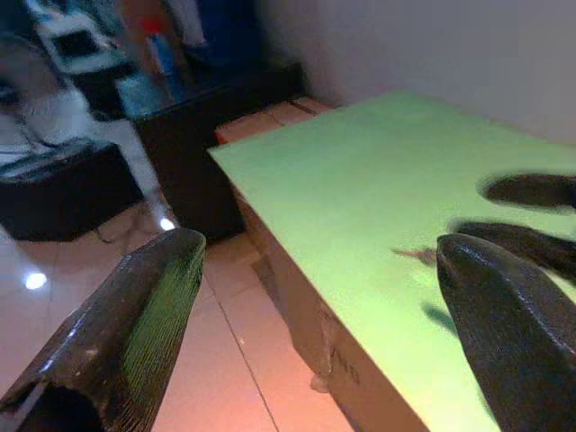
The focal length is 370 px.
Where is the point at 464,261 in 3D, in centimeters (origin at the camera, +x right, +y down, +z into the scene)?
(4.2, 1.1, 8.8)

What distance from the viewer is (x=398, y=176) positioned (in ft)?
1.771

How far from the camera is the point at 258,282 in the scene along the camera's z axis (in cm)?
111.7

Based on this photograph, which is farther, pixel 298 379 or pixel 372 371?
pixel 298 379

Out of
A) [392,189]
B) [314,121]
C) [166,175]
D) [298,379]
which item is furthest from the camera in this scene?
[166,175]

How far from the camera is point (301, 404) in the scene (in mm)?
826

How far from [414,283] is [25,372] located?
374 mm

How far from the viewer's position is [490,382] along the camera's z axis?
78 mm

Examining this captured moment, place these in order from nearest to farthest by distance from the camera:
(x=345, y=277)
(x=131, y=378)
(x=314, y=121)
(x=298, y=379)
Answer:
(x=131, y=378)
(x=345, y=277)
(x=314, y=121)
(x=298, y=379)

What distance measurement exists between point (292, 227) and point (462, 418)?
280mm

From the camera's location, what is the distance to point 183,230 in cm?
9.6

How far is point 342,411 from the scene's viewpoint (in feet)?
2.609

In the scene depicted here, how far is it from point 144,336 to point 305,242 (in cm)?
39.4

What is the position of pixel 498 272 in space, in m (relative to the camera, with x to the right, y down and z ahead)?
(0.043, 0.011, 0.076)

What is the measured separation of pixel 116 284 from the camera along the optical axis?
6.9 cm

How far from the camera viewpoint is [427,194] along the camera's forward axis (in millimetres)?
496

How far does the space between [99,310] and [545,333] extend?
0.254 ft

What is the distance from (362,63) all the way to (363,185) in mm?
451

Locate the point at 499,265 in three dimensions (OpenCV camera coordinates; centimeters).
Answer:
(4.5, 1.0, 7.8)

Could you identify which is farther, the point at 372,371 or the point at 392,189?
the point at 392,189

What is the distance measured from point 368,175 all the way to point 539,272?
48.9 centimetres

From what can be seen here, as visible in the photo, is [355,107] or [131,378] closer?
[131,378]

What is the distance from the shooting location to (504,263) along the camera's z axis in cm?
7.8
